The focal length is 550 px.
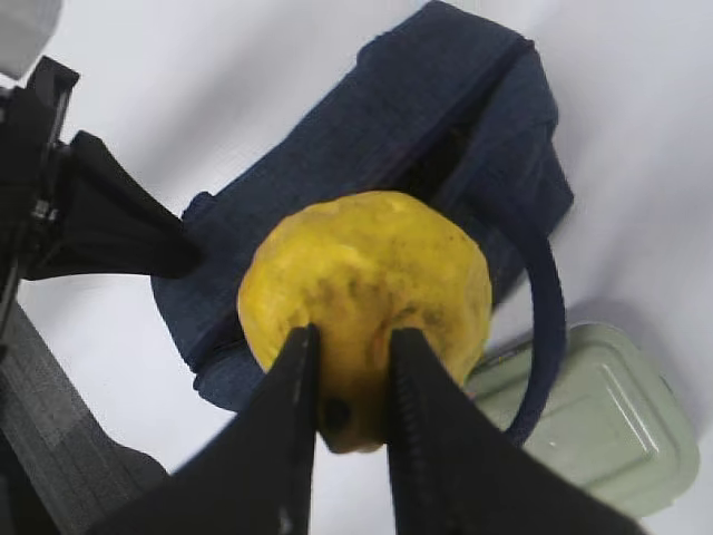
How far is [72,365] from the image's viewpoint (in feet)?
1.66

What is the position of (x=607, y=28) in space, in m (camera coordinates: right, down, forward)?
(0.192, -0.169, 0.427)

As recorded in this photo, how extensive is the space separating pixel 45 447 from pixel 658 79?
1719 millimetres

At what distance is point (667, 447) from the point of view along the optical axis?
309 mm

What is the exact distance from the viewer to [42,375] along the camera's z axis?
1586 mm

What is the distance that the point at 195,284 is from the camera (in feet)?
0.96

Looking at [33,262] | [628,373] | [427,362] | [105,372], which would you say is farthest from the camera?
[105,372]

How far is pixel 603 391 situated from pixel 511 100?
0.18 metres

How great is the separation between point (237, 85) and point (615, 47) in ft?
1.07

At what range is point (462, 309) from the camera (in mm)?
145

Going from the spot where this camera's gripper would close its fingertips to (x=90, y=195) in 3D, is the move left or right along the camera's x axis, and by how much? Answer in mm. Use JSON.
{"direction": "left", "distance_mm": 120}

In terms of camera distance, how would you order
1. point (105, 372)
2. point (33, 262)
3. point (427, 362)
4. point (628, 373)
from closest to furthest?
1. point (427, 362)
2. point (33, 262)
3. point (628, 373)
4. point (105, 372)

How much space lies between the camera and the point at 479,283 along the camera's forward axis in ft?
0.51

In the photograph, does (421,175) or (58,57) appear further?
(58,57)

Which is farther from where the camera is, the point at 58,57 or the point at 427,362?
the point at 58,57

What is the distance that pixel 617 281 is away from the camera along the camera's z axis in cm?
38.5

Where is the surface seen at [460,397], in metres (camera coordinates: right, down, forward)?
(0.016, 0.024, 0.088)

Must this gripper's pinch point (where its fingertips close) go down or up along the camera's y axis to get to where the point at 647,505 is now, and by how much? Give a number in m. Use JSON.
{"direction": "down", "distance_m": 0.121}

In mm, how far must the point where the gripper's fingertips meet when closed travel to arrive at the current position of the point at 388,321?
12

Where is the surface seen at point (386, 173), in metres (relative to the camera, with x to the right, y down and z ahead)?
(0.013, -0.035, 0.261)

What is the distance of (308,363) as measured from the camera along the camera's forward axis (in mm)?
99

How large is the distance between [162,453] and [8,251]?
0.939ft

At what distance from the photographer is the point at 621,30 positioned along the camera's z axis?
0.42 m

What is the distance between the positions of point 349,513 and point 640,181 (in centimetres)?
32.1

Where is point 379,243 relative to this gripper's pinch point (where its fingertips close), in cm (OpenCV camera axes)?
(0.6, -2.6, 1.1)

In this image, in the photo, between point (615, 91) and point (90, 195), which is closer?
point (90, 195)

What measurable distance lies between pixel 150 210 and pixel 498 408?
230 mm
